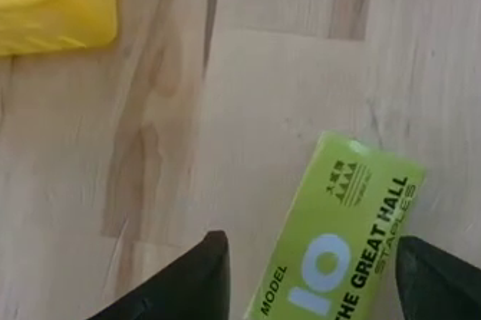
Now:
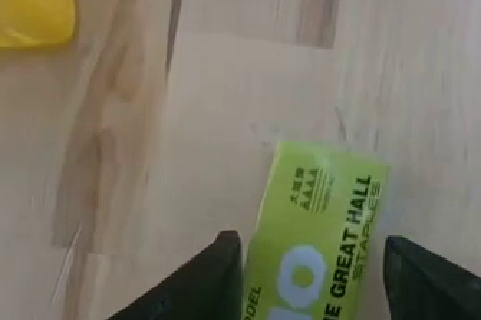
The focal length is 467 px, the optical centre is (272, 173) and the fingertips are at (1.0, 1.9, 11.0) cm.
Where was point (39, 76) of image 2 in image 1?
[85, 76]
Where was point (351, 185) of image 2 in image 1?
[386, 184]
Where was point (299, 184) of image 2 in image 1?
[337, 176]
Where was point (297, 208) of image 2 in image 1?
[332, 198]
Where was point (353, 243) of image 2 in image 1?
[380, 239]
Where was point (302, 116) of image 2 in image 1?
[334, 108]
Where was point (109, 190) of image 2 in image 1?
[154, 183]
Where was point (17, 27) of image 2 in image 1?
[68, 34]
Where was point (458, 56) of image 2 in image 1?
out of view
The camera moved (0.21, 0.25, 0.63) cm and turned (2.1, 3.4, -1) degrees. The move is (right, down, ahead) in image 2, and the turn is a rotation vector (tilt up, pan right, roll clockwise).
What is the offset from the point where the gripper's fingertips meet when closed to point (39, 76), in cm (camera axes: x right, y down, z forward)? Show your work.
Match in image 1: (85, 76)
Lens distortion: small
Without the rotation = (85, 76) rotated by (-2.1, -3.4, 1) degrees = (55, 88)
Disparity in x = 55 - 39 = 16 px
Pixels from centre = 55 - 272 = -217 px
Depth = (focal length * move right - pixels from centre * move ahead) / disparity = (467 * 0.21 - (-217) * 0.63) / 16 = (98.07 - (-136.71)) / 16 = 234.78 / 16 = 14.7 cm
Right of the camera = (x - centre x) * depth / focal length = (39 - 272) * 14.7 / 467 = -7.3 cm
Down from the camera = (y - centre y) * depth / focal length = (76 - 173) * 14.7 / 467 = -3.1 cm
From the fingertips = (right, down, depth) - fingertips = (-7.3, -3.1, 14.7) - (1.0, 1.9, 11.0) = (-8.3, -5.0, 3.7) cm
Would closing now pinch that exact spot? no
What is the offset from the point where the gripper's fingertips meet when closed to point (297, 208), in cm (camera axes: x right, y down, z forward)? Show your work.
Match in image 1: (332, 198)
Lens distortion: small
Without the rotation = (332, 198) rotated by (-2.1, -3.4, 1) degrees = (304, 216)
Disparity in y = 216 - 208 = 8 px, too small to triangulate
Depth by eye ≈ 11.2 cm
Right of the camera = (x - centre x) * depth / focal length = (297 - 272) * 11.2 / 467 = 0.6 cm
Down from the camera = (y - centre y) * depth / focal length = (208 - 173) * 11.2 / 467 = 0.8 cm
From the fingertips = (right, down, depth) - fingertips = (0.6, 0.8, 11.2) - (1.0, 1.9, 11.0) = (-0.4, -1.1, 0.2) cm
Would closing now pinch that exact spot? maybe
